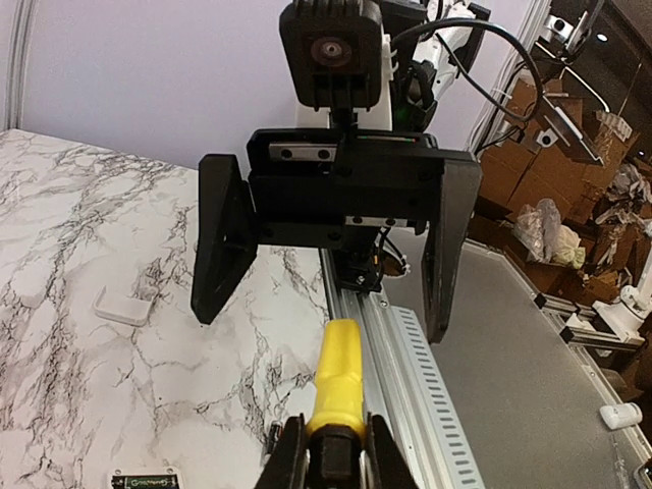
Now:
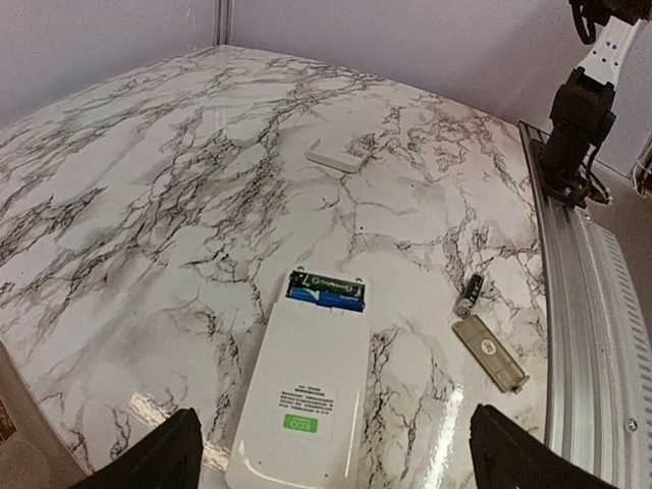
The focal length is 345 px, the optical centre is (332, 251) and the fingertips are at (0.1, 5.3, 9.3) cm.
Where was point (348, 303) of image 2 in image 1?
out of view
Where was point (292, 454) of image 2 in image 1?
out of view
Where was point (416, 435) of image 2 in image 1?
out of view
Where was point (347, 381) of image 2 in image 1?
out of view
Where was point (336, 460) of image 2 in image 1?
out of view
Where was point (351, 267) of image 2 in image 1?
[161, 449]
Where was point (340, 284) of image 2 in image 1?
[156, 480]
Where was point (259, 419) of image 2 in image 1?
out of view
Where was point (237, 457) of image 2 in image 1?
out of view
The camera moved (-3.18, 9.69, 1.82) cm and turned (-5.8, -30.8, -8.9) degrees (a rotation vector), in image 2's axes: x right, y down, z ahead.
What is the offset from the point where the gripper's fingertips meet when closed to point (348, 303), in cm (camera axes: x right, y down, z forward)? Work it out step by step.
Match in image 1: out of view, so can't triangulate
Depth by eye ≈ 19.5 cm
Right of the camera = (x − centre x) × depth / focal length = (348 − 332) × 19.5 / 345 = 0.9 cm
Down from the camera = (y − centre y) × depth / focal length = (303 − 251) × 19.5 / 345 = 2.9 cm
Offset = (right, down, depth) − fingertips = (0.9, 2.9, 19.5) − (0.1, 5.3, 9.3) = (0.8, -2.4, 10.2) cm
Would the fingertips close on that exact spot? no
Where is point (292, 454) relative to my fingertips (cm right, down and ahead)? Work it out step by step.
Match in image 1: out of view, so can't triangulate
Depth by eye ≈ 12.6 cm
Right of the camera ≈ -1.6 cm
Down from the camera ≈ 8.4 cm
Offset = (right, down, depth) − fingertips = (-1.6, 8.4, 12.6) − (0.1, 5.3, 9.3) = (-1.7, 3.1, 3.3) cm
Would the fingertips close on that exact spot? no
